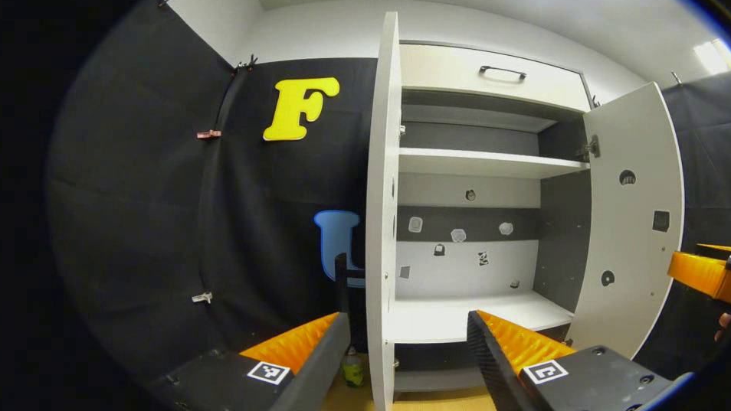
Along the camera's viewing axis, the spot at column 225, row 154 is 83 cm out.
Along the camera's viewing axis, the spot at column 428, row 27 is 88 cm out.
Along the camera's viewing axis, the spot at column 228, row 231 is 81 cm out.
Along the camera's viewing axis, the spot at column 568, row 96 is 36 cm out.
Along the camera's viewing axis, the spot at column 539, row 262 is 58 cm out.
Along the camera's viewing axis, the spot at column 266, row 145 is 83 cm out.
